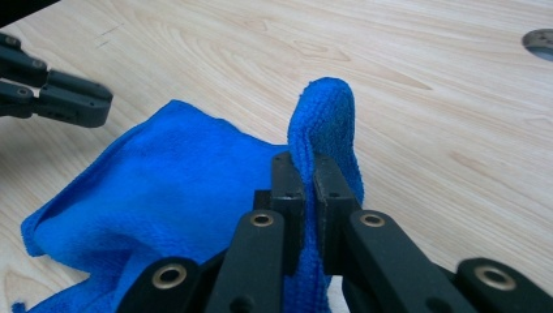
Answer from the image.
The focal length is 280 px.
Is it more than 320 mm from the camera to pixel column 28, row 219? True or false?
False
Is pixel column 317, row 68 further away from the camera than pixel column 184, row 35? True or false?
False
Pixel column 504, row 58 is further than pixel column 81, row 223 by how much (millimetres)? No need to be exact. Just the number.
83
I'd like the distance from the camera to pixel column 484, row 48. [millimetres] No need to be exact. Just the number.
243
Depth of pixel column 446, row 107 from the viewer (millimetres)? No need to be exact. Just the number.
209
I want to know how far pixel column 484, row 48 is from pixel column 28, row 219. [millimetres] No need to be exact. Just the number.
364
